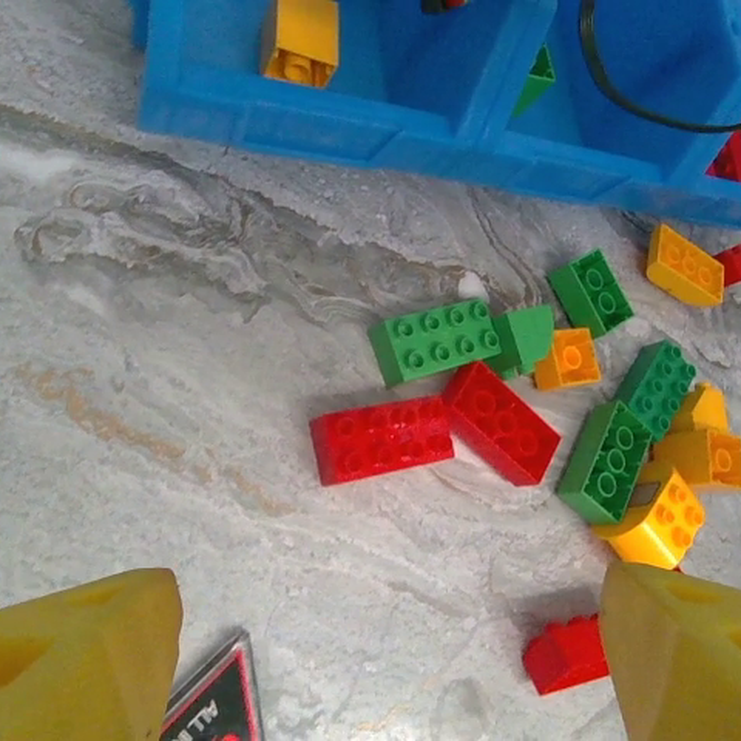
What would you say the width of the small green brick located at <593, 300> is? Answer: About 3.7 cm.
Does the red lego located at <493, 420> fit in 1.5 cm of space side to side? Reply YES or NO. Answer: NO
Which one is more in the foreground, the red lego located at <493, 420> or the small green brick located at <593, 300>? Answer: I'd say the red lego.
